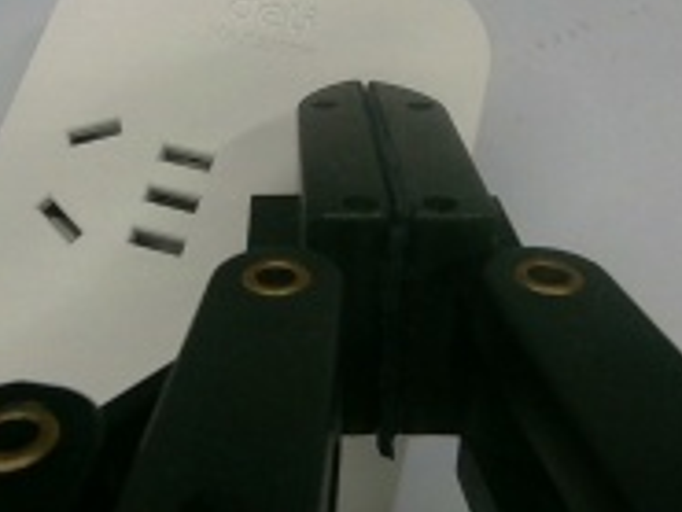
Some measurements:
Does the camera see the white power strip at pixel (171, 119) at a greater distance than point (514, 53)?
No
i need the depth for point (119, 425)
Approx. 67 mm
From the camera's point of view, is point (385, 510) or point (234, 104) farther away?
Point (234, 104)
Which is the more distant of point (208, 163) and point (267, 410)?
Point (208, 163)
For this image, determine the depth of point (178, 300).
Approx. 110 mm
